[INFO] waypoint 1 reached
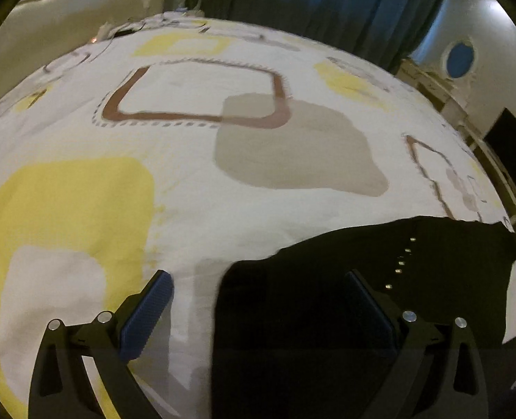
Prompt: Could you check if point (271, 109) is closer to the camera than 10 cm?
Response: Nope

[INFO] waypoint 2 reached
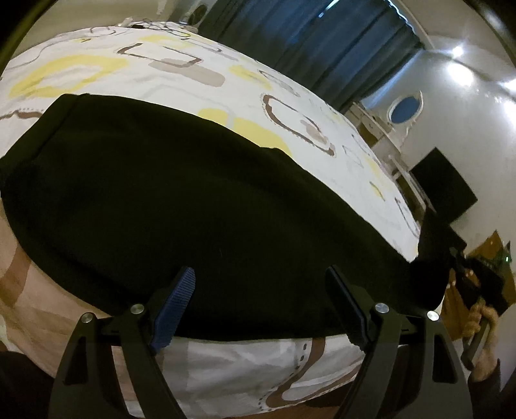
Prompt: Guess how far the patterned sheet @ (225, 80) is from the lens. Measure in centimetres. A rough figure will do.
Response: The depth is 42 cm.

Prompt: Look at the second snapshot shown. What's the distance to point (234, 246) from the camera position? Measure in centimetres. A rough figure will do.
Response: 14 cm or so.

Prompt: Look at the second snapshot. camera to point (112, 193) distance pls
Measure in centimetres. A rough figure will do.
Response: 11 cm or so.

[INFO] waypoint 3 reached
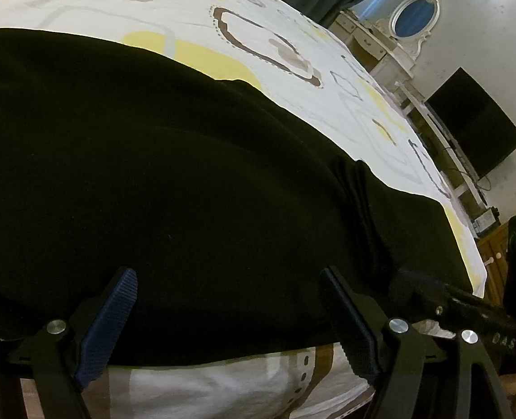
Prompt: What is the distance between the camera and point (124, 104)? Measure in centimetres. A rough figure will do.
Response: The depth is 15 cm.

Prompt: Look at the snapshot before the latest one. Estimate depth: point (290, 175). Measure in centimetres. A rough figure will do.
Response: Around 22 cm.

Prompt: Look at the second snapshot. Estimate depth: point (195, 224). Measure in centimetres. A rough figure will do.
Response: Around 13 cm.

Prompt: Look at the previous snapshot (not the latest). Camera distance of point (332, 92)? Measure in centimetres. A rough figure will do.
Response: Maybe 260 cm.

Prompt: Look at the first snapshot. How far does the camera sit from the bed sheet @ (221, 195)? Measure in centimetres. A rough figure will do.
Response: Approximately 14 cm.

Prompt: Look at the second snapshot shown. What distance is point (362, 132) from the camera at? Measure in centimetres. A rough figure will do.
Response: About 236 cm from the camera.

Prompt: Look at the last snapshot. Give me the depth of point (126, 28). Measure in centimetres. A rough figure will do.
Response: It's 23 cm away.

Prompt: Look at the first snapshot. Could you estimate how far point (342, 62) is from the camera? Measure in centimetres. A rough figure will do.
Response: Estimated at 61 cm.

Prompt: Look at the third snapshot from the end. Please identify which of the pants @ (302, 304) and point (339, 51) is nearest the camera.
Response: The nearer one is the pants @ (302, 304).

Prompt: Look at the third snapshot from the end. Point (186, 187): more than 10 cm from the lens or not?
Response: Yep

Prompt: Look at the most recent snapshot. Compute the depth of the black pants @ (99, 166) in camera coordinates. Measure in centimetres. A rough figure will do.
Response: The camera is 12 cm from the black pants @ (99, 166).

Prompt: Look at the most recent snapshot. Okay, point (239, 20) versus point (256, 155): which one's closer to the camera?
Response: The closer one is point (256, 155).

